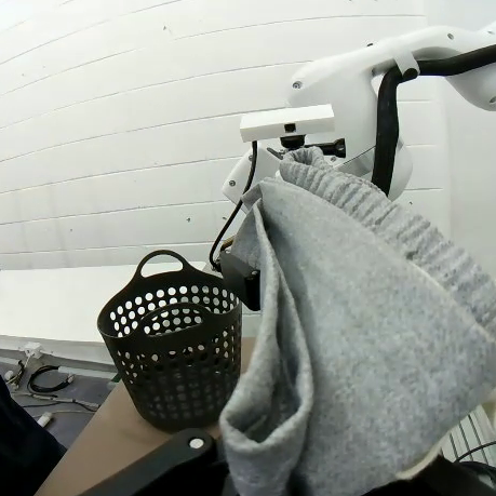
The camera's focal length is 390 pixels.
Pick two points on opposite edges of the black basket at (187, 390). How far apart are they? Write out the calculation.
Actual size ≈ 26.5 cm
Edge pixels: (135, 407), (211, 275)
Apparent size = √((211 − 135)² + (407 − 275)²) = 152 px
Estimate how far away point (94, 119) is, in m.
1.712
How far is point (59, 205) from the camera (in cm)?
186.3
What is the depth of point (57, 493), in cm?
46.8
